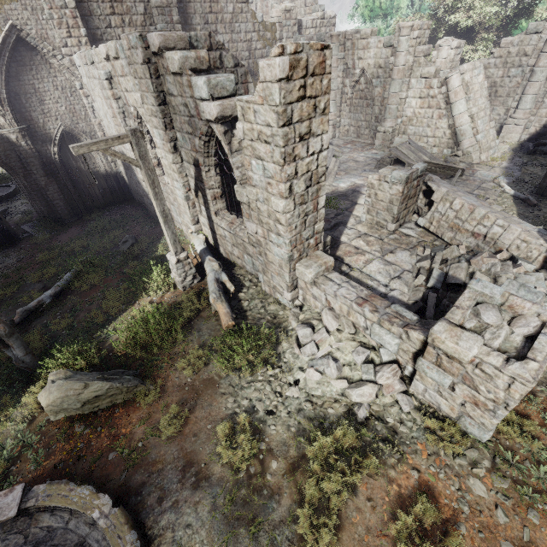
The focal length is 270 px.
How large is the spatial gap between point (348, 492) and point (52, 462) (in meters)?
5.52

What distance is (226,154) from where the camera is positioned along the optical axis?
7.81m

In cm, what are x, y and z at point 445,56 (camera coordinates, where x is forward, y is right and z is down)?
(1734, 1092, -1374)

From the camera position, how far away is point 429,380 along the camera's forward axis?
494 centimetres

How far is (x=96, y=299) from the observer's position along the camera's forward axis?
9398mm

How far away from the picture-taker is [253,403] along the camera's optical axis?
5.65m

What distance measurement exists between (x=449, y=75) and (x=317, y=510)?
18.5m

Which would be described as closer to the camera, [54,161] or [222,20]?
[54,161]

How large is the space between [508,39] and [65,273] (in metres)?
25.3

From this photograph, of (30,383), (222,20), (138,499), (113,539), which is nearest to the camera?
(113,539)

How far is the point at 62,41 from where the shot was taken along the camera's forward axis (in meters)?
12.9

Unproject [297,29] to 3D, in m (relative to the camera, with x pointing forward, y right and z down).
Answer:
(20.17, 1.73, -18.00)

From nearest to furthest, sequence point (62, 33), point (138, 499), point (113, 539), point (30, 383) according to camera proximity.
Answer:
point (113, 539) → point (138, 499) → point (30, 383) → point (62, 33)

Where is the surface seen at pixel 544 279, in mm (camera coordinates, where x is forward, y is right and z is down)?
(6625, 6573, 155)

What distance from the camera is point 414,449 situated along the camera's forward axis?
4.70 meters

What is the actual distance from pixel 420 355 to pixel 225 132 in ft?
21.9

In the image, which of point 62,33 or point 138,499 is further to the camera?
point 62,33

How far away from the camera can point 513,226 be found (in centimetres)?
749

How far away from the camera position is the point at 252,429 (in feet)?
16.7

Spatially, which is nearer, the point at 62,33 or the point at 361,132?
the point at 62,33

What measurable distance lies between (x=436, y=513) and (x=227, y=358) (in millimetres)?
4305

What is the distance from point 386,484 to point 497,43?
2992cm

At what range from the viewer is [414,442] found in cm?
479
